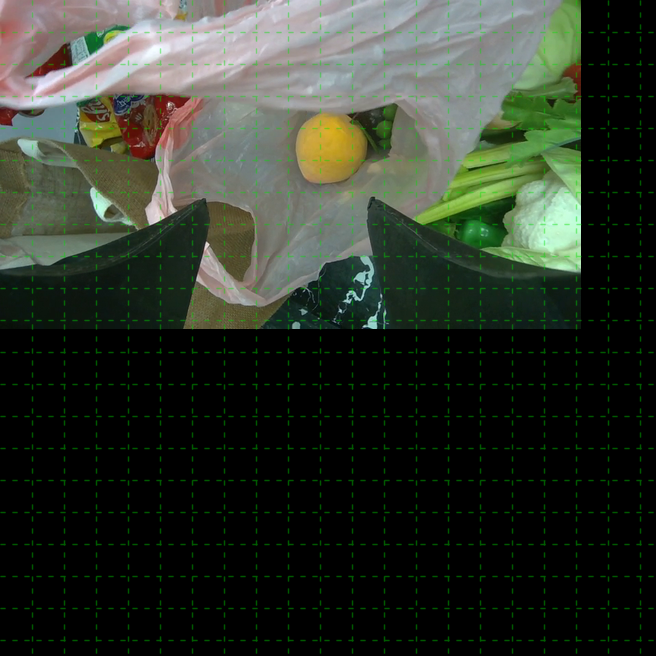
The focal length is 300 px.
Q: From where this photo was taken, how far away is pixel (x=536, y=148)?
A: 8.7 inches
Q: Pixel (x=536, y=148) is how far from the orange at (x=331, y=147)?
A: 6.5 inches
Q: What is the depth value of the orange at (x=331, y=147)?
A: 11.8 inches
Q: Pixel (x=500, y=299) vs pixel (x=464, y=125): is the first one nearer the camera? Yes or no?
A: yes
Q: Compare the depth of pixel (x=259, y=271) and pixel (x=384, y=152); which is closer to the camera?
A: pixel (x=259, y=271)
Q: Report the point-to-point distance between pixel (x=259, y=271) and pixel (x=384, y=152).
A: 7.3 inches
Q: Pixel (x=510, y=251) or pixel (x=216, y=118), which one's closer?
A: pixel (x=510, y=251)
